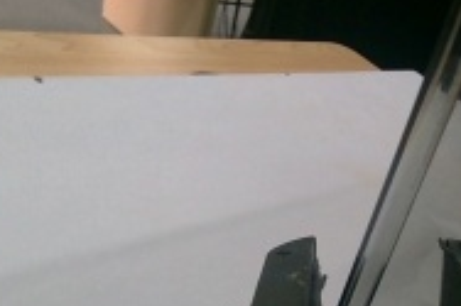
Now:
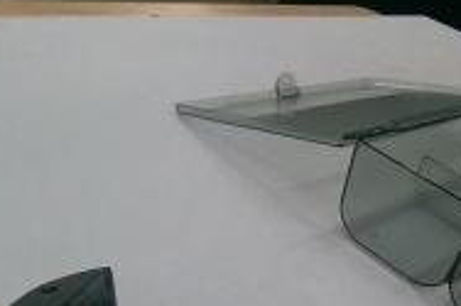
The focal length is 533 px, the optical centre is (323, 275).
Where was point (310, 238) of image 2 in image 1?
out of view
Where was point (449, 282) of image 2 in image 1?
out of view
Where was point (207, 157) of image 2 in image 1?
out of view
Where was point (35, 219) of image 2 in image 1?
out of view
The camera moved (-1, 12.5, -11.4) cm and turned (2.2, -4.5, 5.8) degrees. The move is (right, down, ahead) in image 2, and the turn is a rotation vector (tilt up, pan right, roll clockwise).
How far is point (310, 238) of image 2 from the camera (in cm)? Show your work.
Same point in image 1: out of view, so can't triangulate
Depth ≈ 23.0 cm
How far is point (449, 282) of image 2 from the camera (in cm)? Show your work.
Same point in image 1: out of view, so can't triangulate
Depth ≈ 21.0 cm
